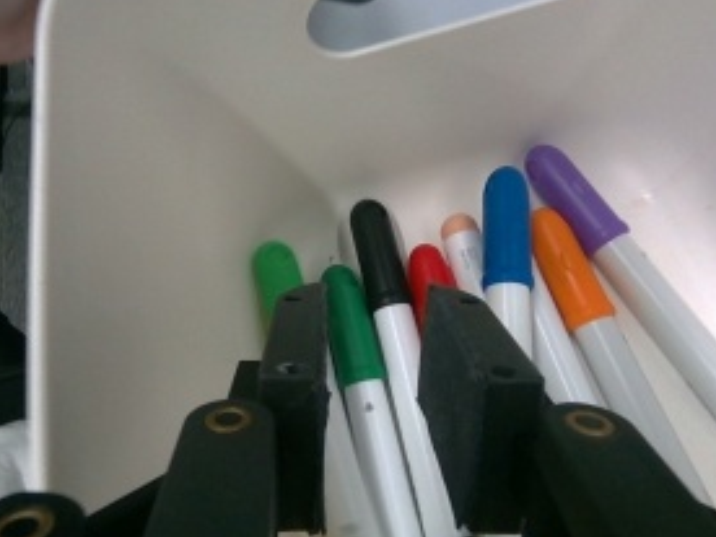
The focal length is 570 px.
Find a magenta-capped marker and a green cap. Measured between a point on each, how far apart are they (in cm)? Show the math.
Magenta-capped marker: pixel (559, 180), depth ≈ 20.8 cm
Green cap: pixel (354, 346), depth ≈ 19.8 cm
Offset across the image ≈ 9.7 cm
Depth offset = 20.8 − 19.8 = 1.0 cm
Distance = √(offset across the image² + depth offset²) = √(9.7² + 1.0²) = 9.8 cm
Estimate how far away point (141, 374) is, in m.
0.11
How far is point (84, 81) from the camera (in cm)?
10.6
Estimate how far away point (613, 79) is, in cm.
18.8
